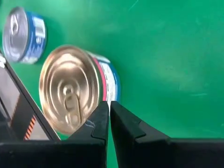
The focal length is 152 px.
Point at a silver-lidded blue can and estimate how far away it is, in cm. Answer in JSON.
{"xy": [23, 34], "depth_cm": 22.2}
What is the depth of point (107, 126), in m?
0.069
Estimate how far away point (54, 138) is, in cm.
23.5
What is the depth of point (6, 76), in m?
0.344
